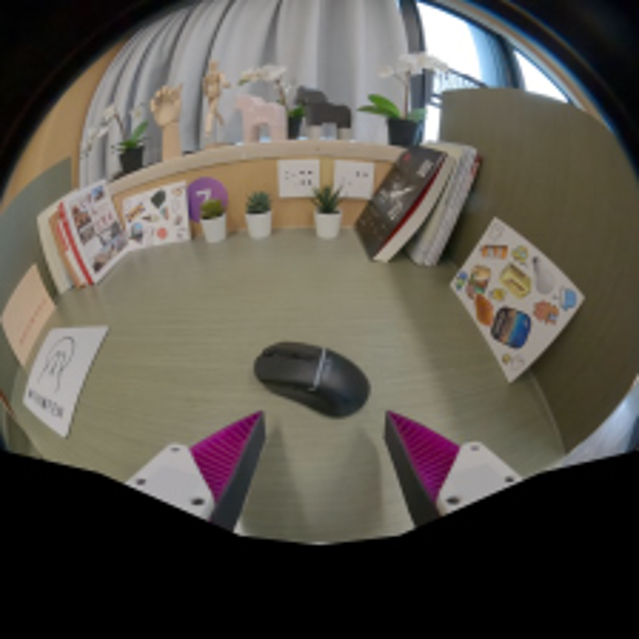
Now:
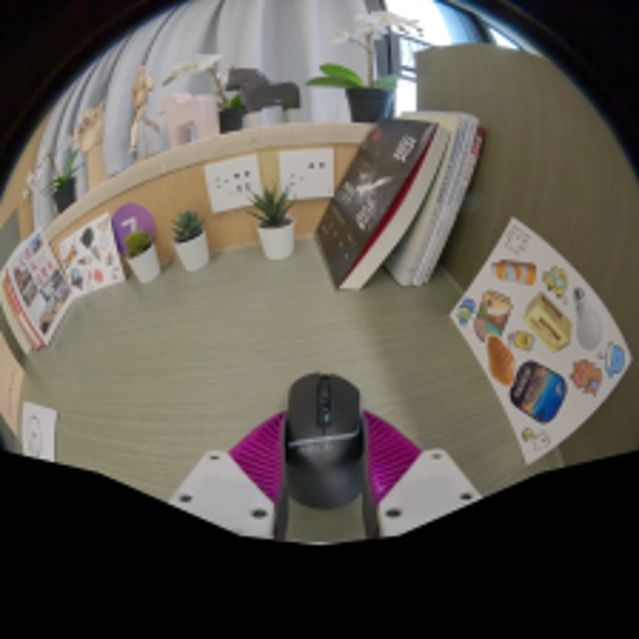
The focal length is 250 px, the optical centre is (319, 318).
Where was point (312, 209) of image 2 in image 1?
[355, 206]
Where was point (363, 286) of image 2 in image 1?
[389, 260]
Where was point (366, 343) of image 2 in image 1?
[390, 291]
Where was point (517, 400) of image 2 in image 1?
[497, 335]
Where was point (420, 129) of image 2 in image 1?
[436, 156]
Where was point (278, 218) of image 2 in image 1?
[330, 208]
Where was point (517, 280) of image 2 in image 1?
[495, 257]
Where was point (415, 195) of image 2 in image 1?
[429, 199]
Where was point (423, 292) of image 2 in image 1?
[432, 270]
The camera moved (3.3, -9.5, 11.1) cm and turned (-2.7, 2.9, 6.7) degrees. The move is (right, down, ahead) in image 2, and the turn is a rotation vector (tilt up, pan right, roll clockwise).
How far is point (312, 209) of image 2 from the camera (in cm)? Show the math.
Same point in image 1: (355, 206)
Lens distortion: too large to triangulate
Depth by eye ≈ 39.9 cm
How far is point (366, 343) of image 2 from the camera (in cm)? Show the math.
Same point in image 1: (390, 291)
Lens distortion: small
Without the rotation = (390, 291) rotated by (2.7, -2.9, -6.7) degrees = (373, 272)
Shift in y = 272 − 343 = -71 px
Pixels from centre = 272 − 318 = -46 px
Depth = (focal length × move down − pixels from centre × move ahead) / shift = (250 × (-9.5) − (-46) × 11.1) / (-71) = (-2375 − (-510.6)) / (-71) = -1864.4 / (-71) = 26.3 cm
